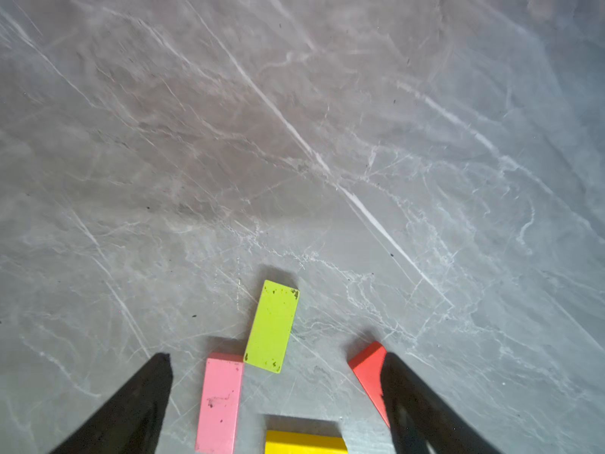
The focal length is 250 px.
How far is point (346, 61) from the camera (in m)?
0.253
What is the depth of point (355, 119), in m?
0.243
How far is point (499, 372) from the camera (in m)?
0.204
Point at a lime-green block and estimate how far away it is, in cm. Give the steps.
Position in the image: (278, 298)
Opposite edges: (253, 321), (290, 331)
Size in pixels = sqrt((290 - 253)^2 + (331 - 321)^2) = 38 px
Physical size: about 3.0 cm
Distance = focal length * physical size / size in pixels = 250 * 3.0 / 38 = 19.7 cm
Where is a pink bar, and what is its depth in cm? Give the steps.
Position in the image: (217, 410)
Opposite edges: (201, 401), (238, 406)
Size in pixels = sqrt((238 - 201)^2 + (406 - 401)^2) = 37 px
Physical size: about 2.8 cm
Distance = focal length * physical size / size in pixels = 250 * 2.8 / 37 = 18.9 cm
